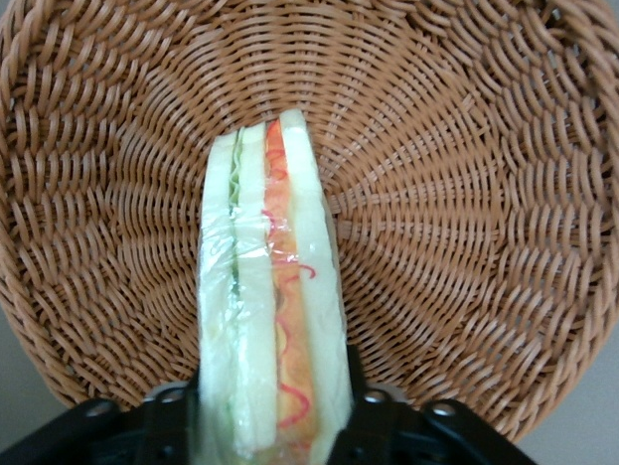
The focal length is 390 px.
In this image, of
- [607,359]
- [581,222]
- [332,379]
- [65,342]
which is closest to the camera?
[332,379]

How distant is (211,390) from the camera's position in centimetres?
12.1

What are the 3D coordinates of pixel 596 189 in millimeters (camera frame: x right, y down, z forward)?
(124, -19, 164)

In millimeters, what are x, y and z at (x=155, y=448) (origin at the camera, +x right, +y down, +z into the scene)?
(-35, 49, 87)

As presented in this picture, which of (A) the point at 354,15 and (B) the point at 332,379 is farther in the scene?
(A) the point at 354,15

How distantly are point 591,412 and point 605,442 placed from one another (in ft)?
0.069

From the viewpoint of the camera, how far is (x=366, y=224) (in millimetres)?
204

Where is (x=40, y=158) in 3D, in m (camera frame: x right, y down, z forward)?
(-0.130, -0.036, 0.187)

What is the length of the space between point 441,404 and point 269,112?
156mm

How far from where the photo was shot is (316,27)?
194mm

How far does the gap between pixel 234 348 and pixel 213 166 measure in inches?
3.11

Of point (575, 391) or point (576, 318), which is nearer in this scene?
point (576, 318)

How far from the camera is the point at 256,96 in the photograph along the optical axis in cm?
20.1

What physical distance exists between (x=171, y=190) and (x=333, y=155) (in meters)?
0.089

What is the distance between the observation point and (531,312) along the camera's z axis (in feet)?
0.614

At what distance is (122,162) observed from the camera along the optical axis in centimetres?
21.3

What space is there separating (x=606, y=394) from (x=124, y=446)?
0.256 meters

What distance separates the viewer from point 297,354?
12.4 cm

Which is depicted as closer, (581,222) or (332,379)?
(332,379)

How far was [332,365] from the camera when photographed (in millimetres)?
125

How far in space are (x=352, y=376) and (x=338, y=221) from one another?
92 mm

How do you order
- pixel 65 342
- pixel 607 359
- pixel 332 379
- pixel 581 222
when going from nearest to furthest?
pixel 332 379
pixel 581 222
pixel 65 342
pixel 607 359

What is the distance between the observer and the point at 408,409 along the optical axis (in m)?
0.114
